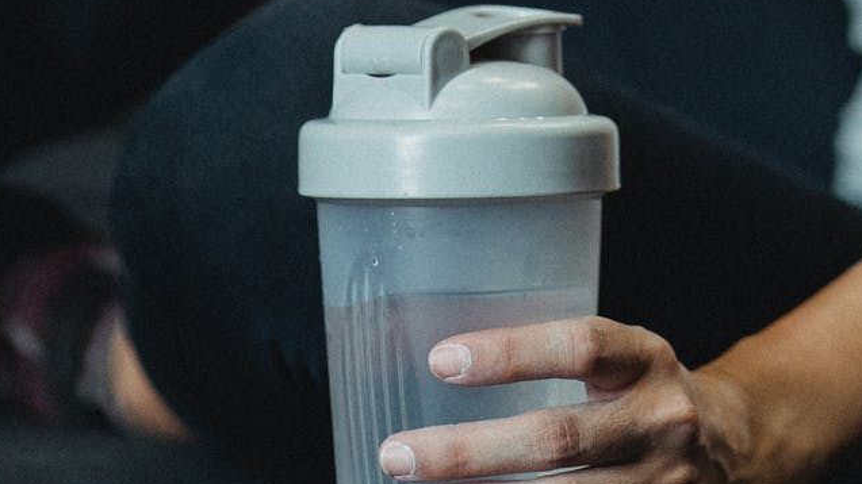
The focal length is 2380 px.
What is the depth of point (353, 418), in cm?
76.8
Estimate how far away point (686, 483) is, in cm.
74.8
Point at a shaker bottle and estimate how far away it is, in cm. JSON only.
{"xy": [444, 230], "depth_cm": 73.2}
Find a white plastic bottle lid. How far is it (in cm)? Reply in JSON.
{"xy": [456, 112], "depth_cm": 71.9}
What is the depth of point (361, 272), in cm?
74.9
